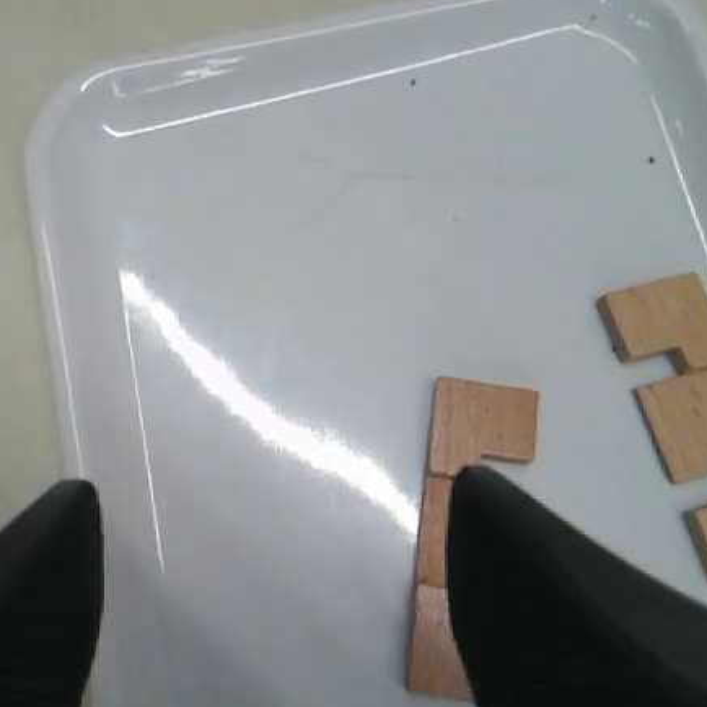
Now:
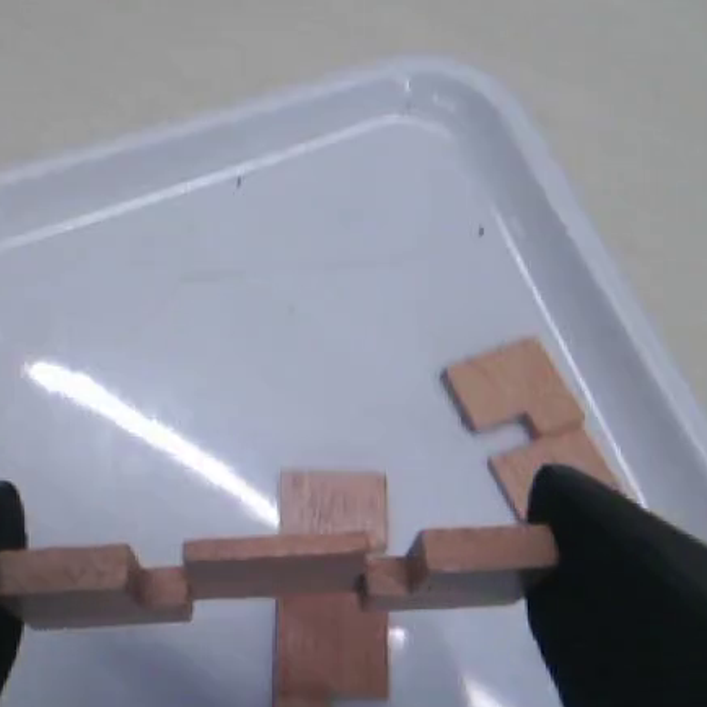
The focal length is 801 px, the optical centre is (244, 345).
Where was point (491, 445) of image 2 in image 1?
[639, 375]
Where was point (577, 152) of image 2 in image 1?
out of view
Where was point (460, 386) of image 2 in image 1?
[617, 315]
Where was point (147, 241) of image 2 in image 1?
[320, 136]
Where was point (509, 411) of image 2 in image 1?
[662, 344]
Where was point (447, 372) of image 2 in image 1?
[605, 299]
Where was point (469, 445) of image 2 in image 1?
[618, 372]
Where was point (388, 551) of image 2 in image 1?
[532, 464]
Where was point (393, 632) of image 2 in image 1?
hidden
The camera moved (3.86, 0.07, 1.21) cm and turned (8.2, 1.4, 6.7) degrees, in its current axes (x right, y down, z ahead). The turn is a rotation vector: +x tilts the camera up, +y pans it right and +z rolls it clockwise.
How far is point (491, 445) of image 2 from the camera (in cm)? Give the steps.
Same point in image 1: (639, 375)
Lens distortion: small
Without the rotation = (639, 375) rotated by (-8.2, -1.4, -6.7) degrees = (627, 444)
Parallax in x = 627 - 491 = 136 px
Pixels from centre = 627 - 244 = 383 px
Depth = (focal length * move right - pixels from centre * move ahead) / parallax = (801 * 3.86 - 383 * 1.21) / 136 = (3091.86 - 463.43) / 136 = 2628.43 / 136 = 19.3 cm
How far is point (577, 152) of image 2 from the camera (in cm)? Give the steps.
Same point in image 1: out of view, so can't triangulate
Depth ~ 23.3 cm
